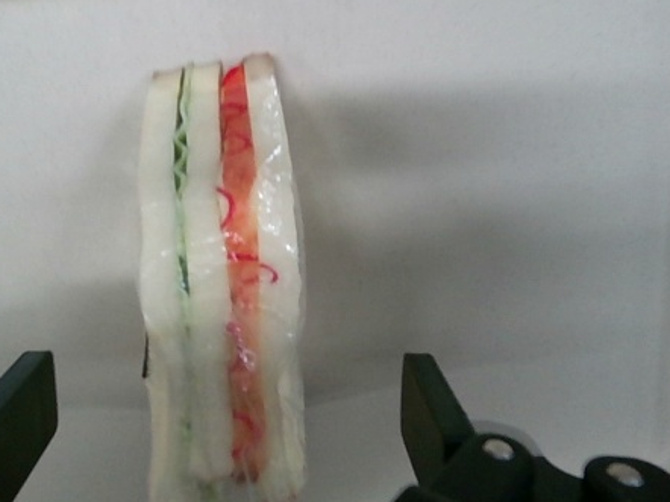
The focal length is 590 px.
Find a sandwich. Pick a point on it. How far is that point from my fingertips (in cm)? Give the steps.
Where the fingertips would meet: at (233, 361), depth ≈ 16.3 cm
Sandwich: at (223, 287), depth ≈ 16.9 cm
Forward = object depth - fingertip depth = 16.9 - 16.3 = 0.6 cm
Right of the fingertips ≈ -0.3 cm
Down from the fingertips ≈ -2.0 cm
Total distance = √(forward² + right² + down²) = √(0.6² + (-0.3)² + (-2.0)²) = 2.1 cm
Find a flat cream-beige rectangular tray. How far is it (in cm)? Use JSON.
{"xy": [516, 105], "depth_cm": 23.0}
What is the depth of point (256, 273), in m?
0.170
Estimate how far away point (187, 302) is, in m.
0.170
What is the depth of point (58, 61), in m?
0.220
